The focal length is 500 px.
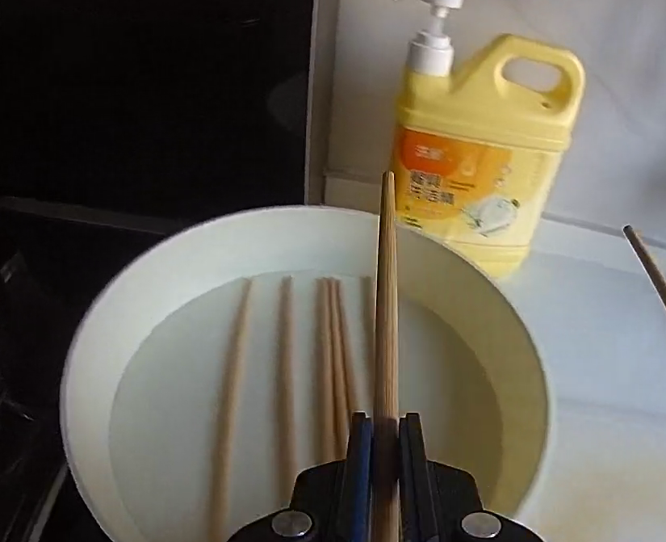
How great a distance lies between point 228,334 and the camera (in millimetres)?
351

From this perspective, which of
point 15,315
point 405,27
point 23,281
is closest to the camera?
point 15,315

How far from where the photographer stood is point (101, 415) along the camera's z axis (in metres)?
0.28

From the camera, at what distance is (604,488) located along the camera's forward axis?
0.28 metres

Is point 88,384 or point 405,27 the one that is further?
point 405,27

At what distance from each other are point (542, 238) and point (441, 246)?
186mm

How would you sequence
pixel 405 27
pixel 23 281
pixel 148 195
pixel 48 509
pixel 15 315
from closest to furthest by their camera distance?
1. pixel 48 509
2. pixel 15 315
3. pixel 23 281
4. pixel 405 27
5. pixel 148 195

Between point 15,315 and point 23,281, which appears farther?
point 23,281

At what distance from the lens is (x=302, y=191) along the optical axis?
1.394ft

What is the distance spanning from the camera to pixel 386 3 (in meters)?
0.38

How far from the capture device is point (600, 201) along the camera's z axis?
1.467 ft

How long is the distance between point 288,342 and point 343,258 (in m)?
0.09

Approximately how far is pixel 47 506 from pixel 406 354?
0.28 metres

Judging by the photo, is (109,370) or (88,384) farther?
(109,370)

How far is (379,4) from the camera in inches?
14.97

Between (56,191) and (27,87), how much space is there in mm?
125

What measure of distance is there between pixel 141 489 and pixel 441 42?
356 mm

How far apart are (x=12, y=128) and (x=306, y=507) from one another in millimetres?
541

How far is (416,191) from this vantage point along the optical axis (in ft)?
1.28

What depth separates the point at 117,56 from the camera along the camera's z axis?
0.37 m

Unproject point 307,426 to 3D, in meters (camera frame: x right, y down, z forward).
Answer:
(-0.017, 0.097, 0.298)

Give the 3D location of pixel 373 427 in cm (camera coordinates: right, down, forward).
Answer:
(1.0, 4.0, 12.2)

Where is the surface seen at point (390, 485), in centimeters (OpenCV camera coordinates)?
(1.3, 5.2, 11.2)
